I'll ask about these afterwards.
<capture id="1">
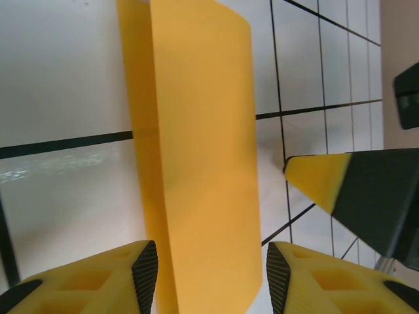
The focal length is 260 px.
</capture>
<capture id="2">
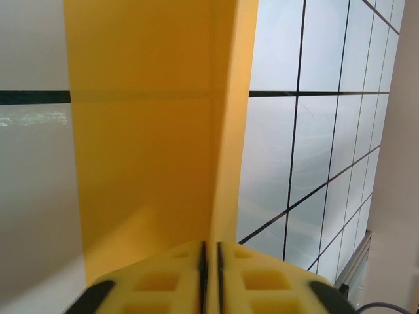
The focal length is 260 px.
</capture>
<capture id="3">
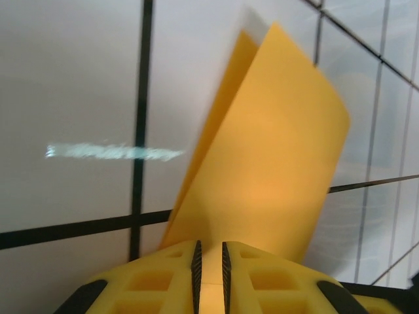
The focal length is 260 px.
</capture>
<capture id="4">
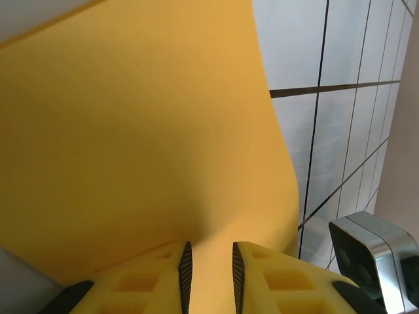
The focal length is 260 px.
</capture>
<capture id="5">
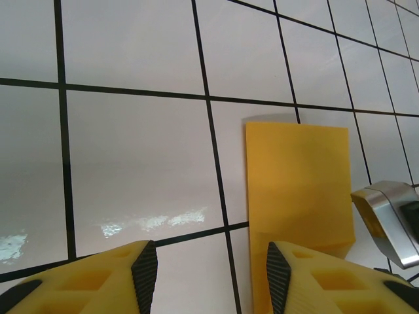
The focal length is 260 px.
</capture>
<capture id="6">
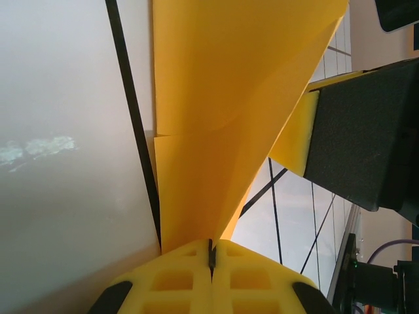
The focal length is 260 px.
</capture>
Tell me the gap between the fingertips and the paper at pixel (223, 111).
5 cm.

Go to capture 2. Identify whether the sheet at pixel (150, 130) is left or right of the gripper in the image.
Left.

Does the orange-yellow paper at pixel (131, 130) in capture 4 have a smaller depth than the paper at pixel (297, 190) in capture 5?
Yes.

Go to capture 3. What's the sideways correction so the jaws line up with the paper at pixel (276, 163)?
Right by 3 cm.

